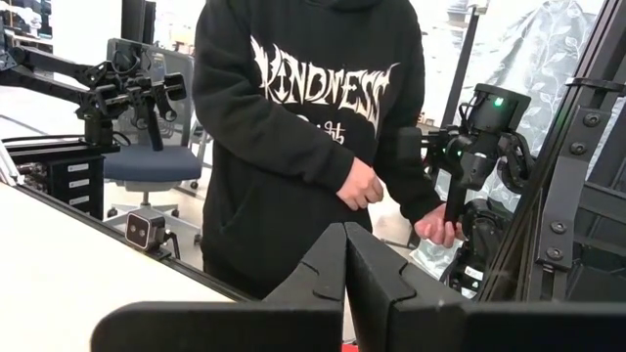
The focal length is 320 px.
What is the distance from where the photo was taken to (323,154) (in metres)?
0.467

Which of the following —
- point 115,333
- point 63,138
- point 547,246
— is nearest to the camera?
point 115,333

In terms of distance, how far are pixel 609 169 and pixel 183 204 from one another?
2.653m

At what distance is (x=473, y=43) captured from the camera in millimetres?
1942

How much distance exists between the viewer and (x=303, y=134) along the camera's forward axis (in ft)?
1.542

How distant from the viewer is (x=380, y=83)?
1.671 ft

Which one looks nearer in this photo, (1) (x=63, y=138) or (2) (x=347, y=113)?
(2) (x=347, y=113)

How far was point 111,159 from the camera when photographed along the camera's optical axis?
5.203 ft

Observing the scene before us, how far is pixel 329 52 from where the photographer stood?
1.586 feet

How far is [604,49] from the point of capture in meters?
0.208

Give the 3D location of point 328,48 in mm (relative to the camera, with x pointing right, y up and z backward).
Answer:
(19, 199, -482)

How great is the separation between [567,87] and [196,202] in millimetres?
2599

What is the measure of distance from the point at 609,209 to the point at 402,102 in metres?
0.353

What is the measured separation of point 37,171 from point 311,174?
0.630 m

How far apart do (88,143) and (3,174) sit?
0.790 ft

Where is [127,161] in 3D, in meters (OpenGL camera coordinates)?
(-0.966, 0.089, -1.616)

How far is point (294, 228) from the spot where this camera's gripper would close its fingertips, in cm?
40.6

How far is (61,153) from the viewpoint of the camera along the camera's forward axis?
712 millimetres

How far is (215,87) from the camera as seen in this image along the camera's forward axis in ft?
1.533

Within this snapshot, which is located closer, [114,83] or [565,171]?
[565,171]

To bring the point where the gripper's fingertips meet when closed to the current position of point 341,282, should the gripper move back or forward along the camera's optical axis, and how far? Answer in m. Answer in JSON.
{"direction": "back", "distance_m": 0.044}

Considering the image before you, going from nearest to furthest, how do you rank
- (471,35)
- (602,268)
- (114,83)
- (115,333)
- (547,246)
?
(115,333) < (547,246) < (602,268) < (114,83) < (471,35)

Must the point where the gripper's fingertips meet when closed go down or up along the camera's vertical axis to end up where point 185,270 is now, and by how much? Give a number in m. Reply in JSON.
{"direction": "down", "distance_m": 0.105}

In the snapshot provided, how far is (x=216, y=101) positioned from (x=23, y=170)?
20.10 inches

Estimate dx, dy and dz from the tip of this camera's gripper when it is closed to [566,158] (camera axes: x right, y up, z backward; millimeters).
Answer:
(164, 33, -108)

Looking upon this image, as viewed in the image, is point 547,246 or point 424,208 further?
point 424,208

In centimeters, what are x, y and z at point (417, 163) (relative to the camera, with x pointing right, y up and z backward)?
(18.4, 2.8, -57.4)
